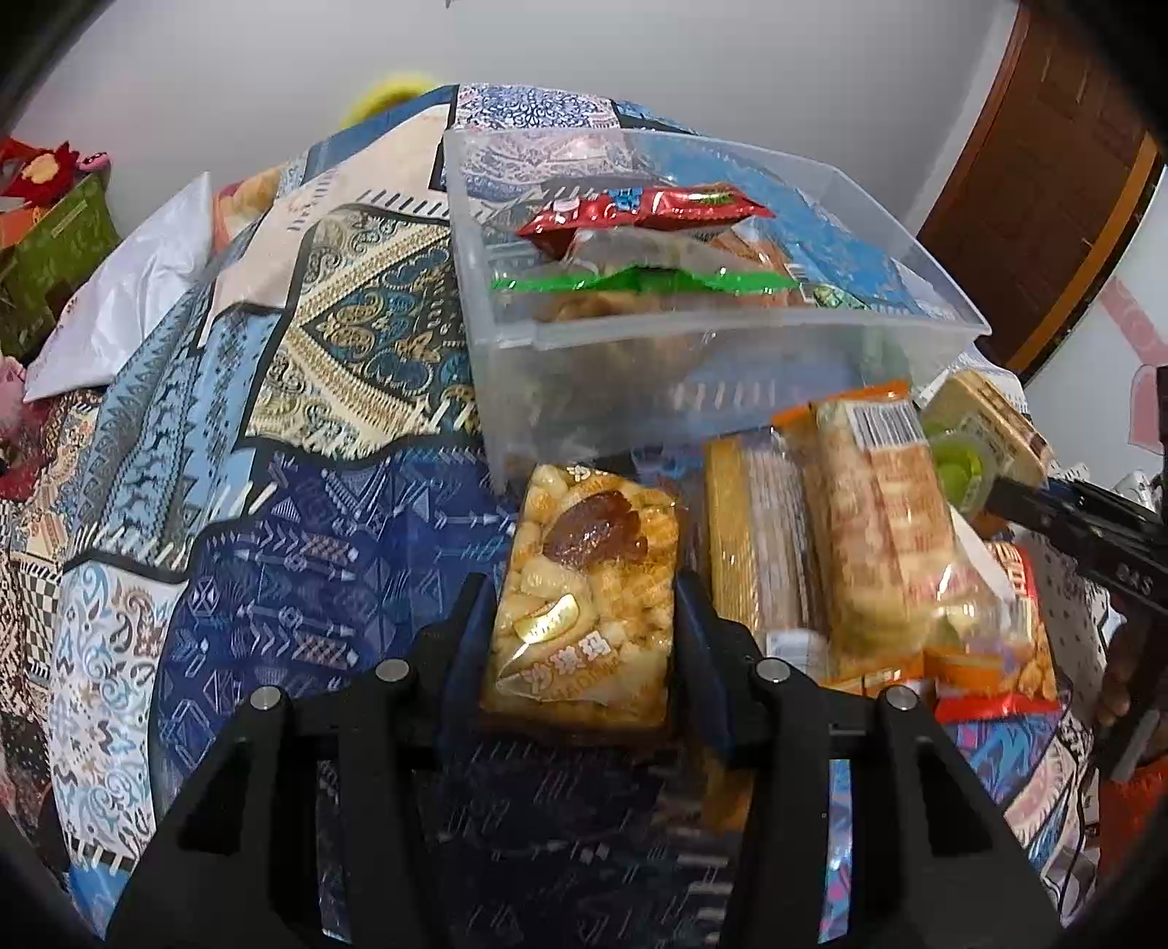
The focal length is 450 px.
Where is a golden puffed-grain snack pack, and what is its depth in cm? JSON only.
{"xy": [591, 533], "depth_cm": 10.2}
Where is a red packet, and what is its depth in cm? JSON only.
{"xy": [642, 208], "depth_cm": 13.4}
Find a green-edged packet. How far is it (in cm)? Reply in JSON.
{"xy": [642, 281], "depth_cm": 10.9}
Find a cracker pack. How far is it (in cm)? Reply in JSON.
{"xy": [883, 525], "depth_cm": 9.3}
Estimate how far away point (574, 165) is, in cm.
26.7
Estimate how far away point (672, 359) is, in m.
0.117
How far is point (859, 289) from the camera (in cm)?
27.2
